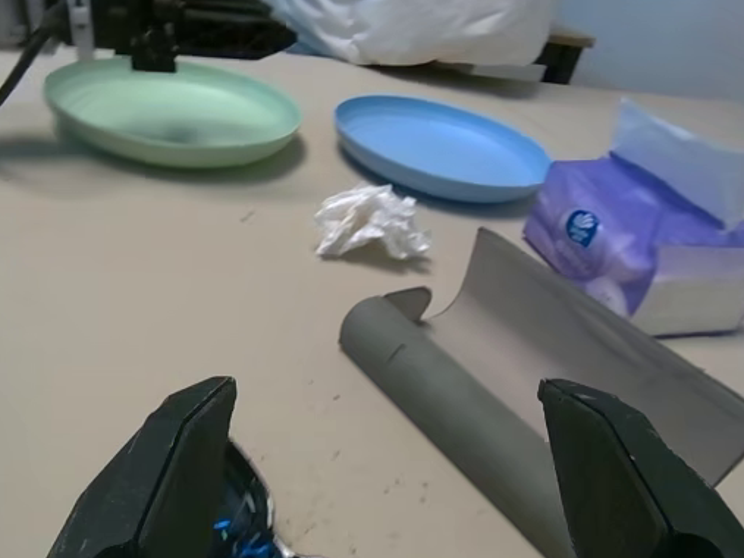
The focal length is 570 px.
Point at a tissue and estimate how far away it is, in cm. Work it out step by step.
Location: (364, 215)
Opposite edges: (316, 222), (414, 222)
Size in the image = 414 - 316 = 98 px
Actual size ≈ 5.7 cm
Depth = focal length * actual size / size in the image = 570 * 5.7 / 98 = 33.2 cm
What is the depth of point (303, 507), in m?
0.20
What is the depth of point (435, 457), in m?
0.23
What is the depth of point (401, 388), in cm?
24.3
